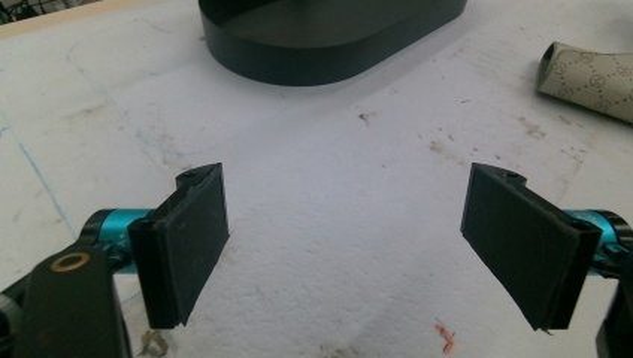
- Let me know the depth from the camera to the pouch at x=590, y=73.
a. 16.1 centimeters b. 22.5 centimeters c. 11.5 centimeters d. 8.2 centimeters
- b.
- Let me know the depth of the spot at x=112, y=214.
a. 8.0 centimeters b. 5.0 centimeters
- a.
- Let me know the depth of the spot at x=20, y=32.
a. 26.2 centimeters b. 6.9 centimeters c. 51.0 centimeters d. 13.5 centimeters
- a.
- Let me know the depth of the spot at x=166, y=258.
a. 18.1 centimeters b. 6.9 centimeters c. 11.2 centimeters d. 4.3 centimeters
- b.
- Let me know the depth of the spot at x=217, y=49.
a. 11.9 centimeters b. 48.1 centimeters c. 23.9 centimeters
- c.
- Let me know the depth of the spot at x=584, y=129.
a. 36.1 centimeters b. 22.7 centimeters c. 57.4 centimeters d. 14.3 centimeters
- b.
